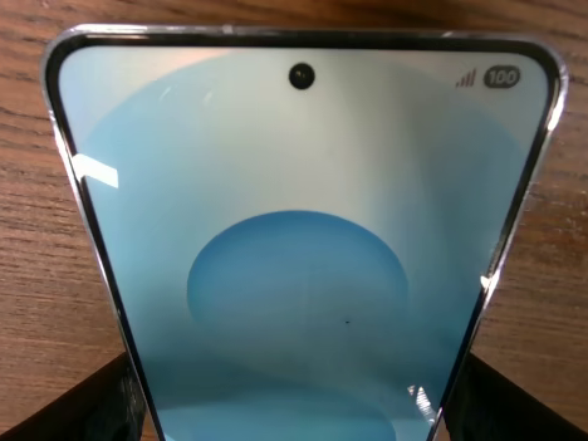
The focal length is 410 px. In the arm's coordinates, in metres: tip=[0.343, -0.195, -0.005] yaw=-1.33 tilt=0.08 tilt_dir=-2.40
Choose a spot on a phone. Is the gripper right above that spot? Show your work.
Phone: at (302, 163)
Spot straight below the gripper: (294, 371)
Gap right in the picture ≈ 0.001 m
Gap up in the picture ≈ 0.052 m
Picture right, in the arm's axes = (cos(yaw), sin(yaw)) = (cos(-1.33), sin(-1.33)) = (0.238, -0.971)
Picture up, in the arm's axes = (-sin(yaw), cos(yaw)) = (0.971, 0.238)
Move = gap right × picture right + gap up × picture up = 0.001 × (0.238, -0.971) + 0.052 × (0.971, 0.238) = (0.051, 0.011) m
Goal = tip + move = (0.343, -0.195) + (0.051, 0.011) = (0.394, -0.184) m
Distance to move = √(0.051² + 0.011²) = 0.052 m
Lined up (within 0.02 m)? 0.052 ≥ 0.02, so no
